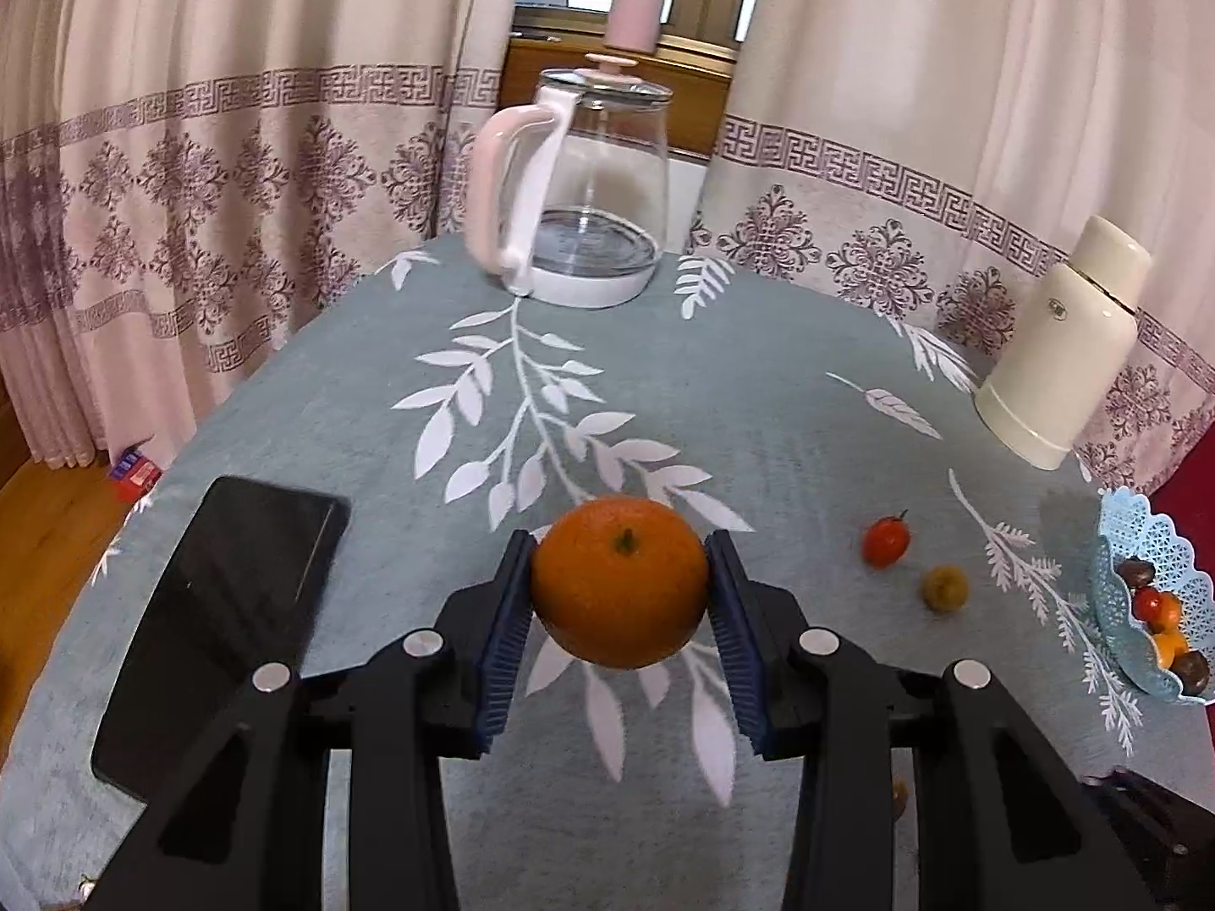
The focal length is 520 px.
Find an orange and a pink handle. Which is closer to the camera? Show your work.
Orange: pixel (619, 573), depth ≈ 10.0 cm
Pink handle: pixel (497, 138), depth ≈ 30.9 cm
Comparison: 10.0 < 30.9
Closer to the camera: orange
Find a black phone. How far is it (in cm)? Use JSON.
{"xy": [239, 588], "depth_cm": 16.5}
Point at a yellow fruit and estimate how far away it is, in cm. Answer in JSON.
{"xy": [943, 584], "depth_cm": 23.5}
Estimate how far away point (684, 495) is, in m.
0.279
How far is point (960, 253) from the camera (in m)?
0.537
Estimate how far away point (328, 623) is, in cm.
17.6
